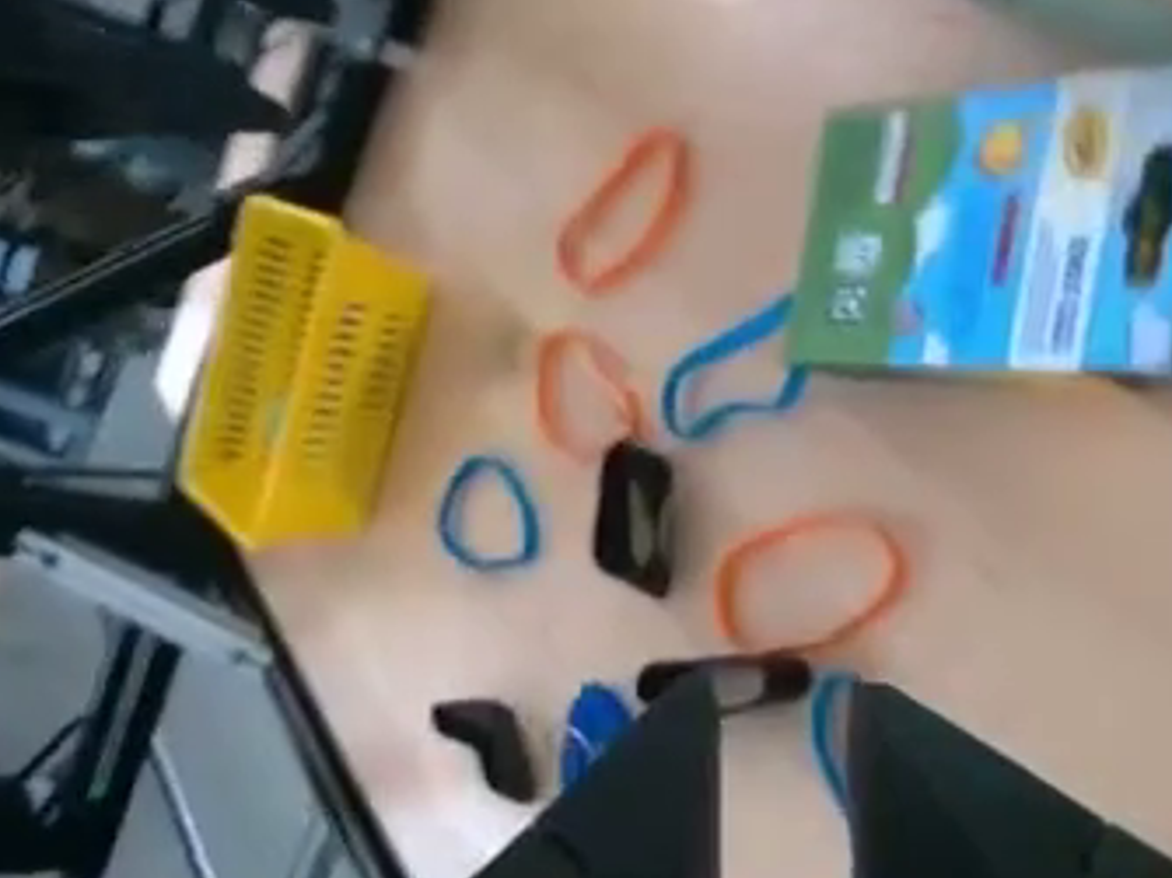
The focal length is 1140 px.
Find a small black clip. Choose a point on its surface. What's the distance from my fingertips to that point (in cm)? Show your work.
Where the fingertips would meet: pixel (798, 732), depth: about 10.9 cm
Small black clip: pixel (634, 529), depth: about 39.1 cm
Forward = object depth - fingertip depth = 39.1 - 10.9 = 28.2 cm
Right of the fingertips: about -2.9 cm
Down from the fingertips: about -2.1 cm
Distance = sqrt(forward^2 + right^2 + down^2) = sqrt(28.2^2 + (-2.9)^2 + (-2.1)^2) = 28.4 cm
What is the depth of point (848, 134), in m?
0.318
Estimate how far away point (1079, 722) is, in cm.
27.9
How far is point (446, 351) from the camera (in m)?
0.519
